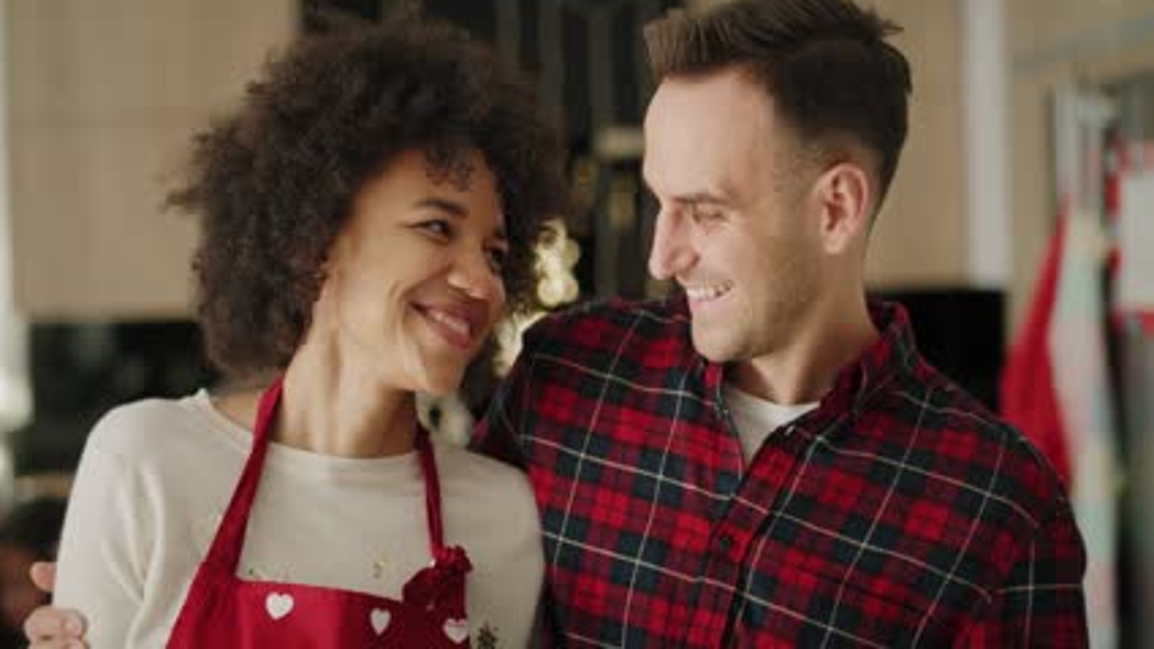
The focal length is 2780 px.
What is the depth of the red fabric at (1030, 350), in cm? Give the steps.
Endpoints: (1060, 215), (1067, 485)
Real size ≈ 32.9 cm
Size in the image = √((1067 − 1060)² + (485 − 215)²) = 270 px
Depth = focal length × real size / size in the image = 2780 × 32.9 / 270 = 338.7 cm
